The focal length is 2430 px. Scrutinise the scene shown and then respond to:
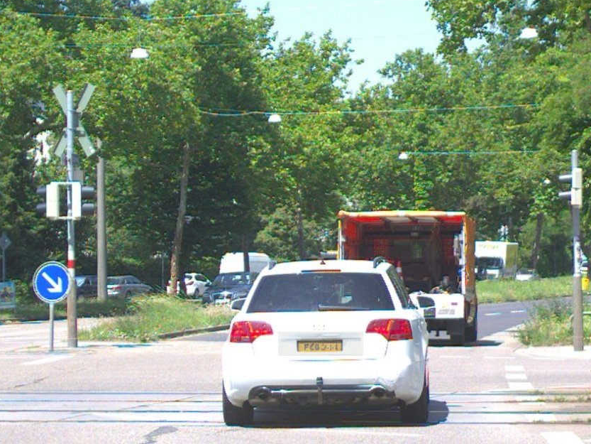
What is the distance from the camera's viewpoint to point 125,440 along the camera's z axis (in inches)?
758

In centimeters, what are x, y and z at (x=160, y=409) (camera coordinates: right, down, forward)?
(-132, 182, 2376)

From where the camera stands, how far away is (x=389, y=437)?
19012 mm

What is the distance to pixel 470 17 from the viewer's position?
51160 millimetres

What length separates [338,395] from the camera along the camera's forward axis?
64.1 feet

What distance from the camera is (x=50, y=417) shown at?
22.5 meters

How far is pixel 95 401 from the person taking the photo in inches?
988

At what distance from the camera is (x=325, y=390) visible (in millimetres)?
19532

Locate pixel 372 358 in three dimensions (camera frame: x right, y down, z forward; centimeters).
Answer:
(62, 109, 1960)

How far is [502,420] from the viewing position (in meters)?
21.4

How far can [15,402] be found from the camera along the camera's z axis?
987 inches
